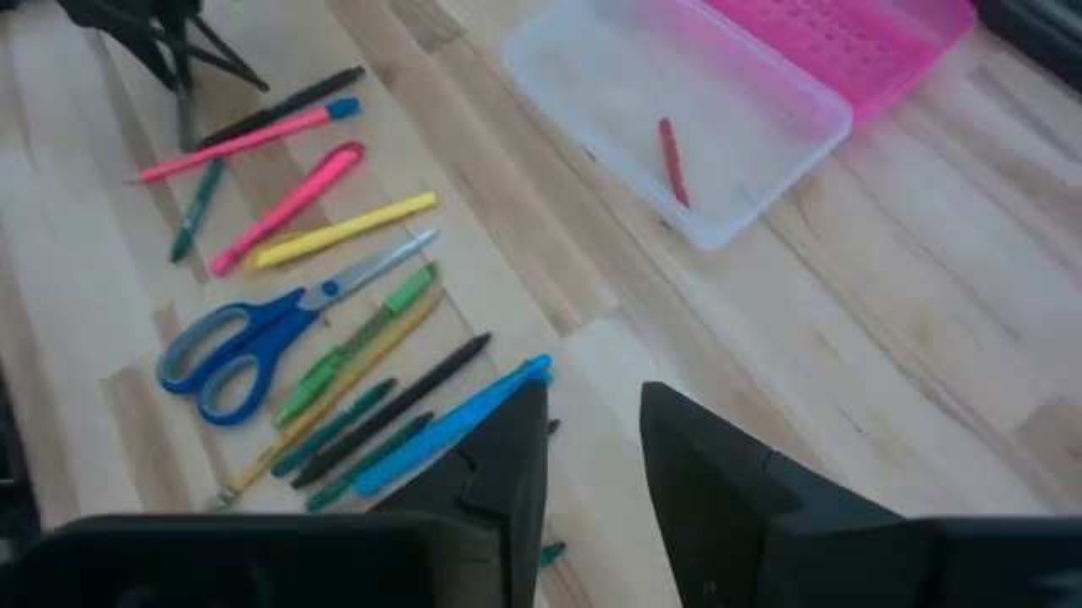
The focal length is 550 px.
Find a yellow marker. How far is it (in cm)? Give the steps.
Position in the image: (288, 247)
Endpoints: (245, 263), (433, 193)
Apparent size = sqrt((433 - 245)^2 + (263 - 193)^2) = 201 px
Real size ≈ 14.0 cm
Distance from the camera = focal length * real size / apparent size = 550 * 14.0 / 201 = 38.3 cm
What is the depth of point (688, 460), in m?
0.08
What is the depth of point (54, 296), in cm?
38.3
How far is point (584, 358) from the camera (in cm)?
34.1
